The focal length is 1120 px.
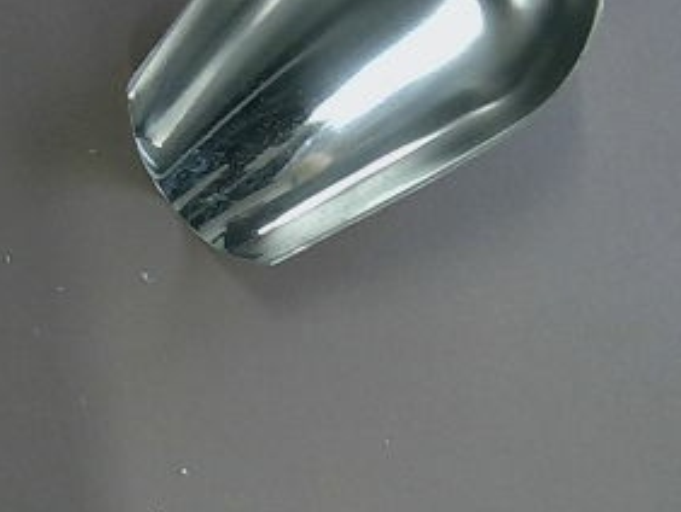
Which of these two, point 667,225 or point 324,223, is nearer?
point 324,223

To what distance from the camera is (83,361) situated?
348mm

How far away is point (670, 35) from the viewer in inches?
14.24

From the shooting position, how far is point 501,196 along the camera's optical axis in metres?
0.357

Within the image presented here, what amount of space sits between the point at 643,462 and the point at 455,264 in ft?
0.284

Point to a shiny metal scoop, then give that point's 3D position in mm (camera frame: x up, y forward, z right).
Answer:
[375,30], at (66, 333, 10)

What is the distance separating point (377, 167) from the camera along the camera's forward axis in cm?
33.2

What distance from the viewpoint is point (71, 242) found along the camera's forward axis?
13.74 inches

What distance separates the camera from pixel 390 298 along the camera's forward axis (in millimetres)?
355

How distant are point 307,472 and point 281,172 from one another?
0.095 m

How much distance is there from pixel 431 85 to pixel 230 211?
0.230 ft

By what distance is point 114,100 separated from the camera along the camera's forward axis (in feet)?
1.151

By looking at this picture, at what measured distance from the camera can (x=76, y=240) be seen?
34.9 centimetres

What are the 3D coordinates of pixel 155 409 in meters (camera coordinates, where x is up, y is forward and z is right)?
(-0.049, 0.349, -0.059)

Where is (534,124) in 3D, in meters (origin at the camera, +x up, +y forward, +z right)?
(0.041, 0.358, 0.061)

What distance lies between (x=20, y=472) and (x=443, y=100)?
0.572 ft
